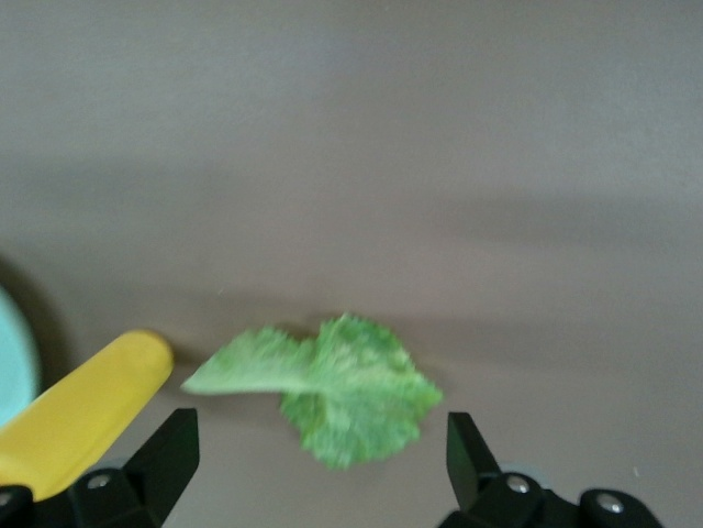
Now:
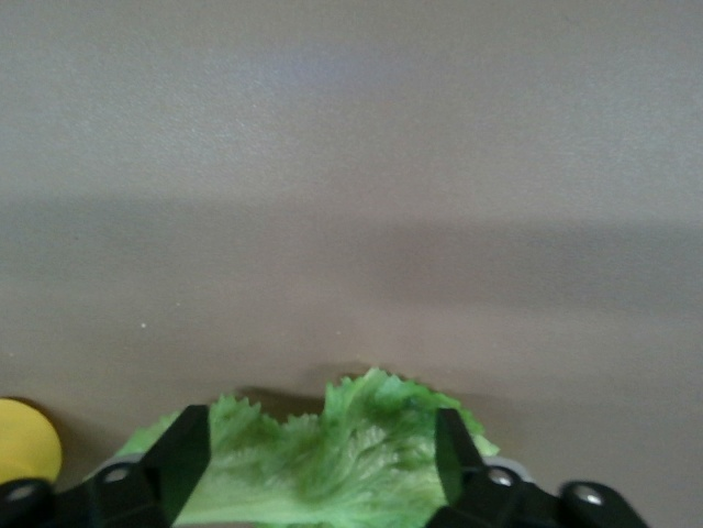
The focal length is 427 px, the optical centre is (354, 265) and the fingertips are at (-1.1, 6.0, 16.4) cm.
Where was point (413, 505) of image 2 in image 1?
[364, 385]
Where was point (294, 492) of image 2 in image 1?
[303, 377]
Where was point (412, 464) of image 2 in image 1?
[364, 365]
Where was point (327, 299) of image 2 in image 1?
[321, 276]
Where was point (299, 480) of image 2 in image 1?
[304, 371]
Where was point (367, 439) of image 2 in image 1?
[341, 351]
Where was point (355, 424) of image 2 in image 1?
[334, 343]
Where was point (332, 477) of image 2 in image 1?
[322, 370]
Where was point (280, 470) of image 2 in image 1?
[295, 367]
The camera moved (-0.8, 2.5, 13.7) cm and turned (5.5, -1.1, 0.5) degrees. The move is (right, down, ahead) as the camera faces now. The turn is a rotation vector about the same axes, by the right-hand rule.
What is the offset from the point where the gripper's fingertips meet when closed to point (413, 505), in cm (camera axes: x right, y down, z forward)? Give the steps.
Same point in image 1: (364, 385)
Lens distortion: small
Corrected for the turn = (364, 385) rotated by (-5.5, 1.1, -0.5) degrees = (374, 431)
Parallax in y = 431 − 505 = -74 px
Pixels from centre = 431 − 265 = 166 px
Depth = (focal length × move down − pixels from centre × move ahead) / parallax = (427 × 2.5 − 166 × 13.7) / (-74) = (1067.5 − 2274.2) / (-74) = -1206.7 / (-74) = 16.3 cm
Right of the camera = (x − centre x) × depth / focal length = (413 − 354) × 16.3 / 427 = 2.3 cm
Down from the camera = (y − centre y) × depth / focal length = (505 − 265) × 16.3 / 427 = 9.2 cm
Offset = (right, down, depth) − fingertips = (2.3, 9.2, 16.3) − (-1.1, 6.0, 16.4) = (3.4, 3.2, -0.1) cm
Between the fingers? no
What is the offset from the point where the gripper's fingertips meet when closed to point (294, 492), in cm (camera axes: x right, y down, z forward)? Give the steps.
Same point in image 1: (303, 377)
Lens distortion: small
Corrected for the turn = (303, 377) rotated by (-5.5, 1.1, -0.5) degrees = (311, 422)
Parallax in y = 422 − 492 = -70 px
Pixels from centre = 422 − 265 = 157 px
Depth = (focal length × move down − pixels from centre × move ahead) / parallax = (427 × 2.5 − 157 × 13.7) / (-70) = (1067.5 − 2150.9) / (-70) = -1083.4 / (-70) = 15.5 cm
Right of the camera = (x − centre x) × depth / focal length = (294 − 354) × 15.5 / 427 = -2.2 cm
Down from the camera = (y − centre y) × depth / focal length = (492 − 265) × 15.5 / 427 = 8.2 cm
Offset = (right, down, depth) − fingertips = (-2.2, 8.2, 15.5) − (-1.1, 6.0, 16.4) = (-1.1, 2.2, -0.9) cm
Between the fingers? no
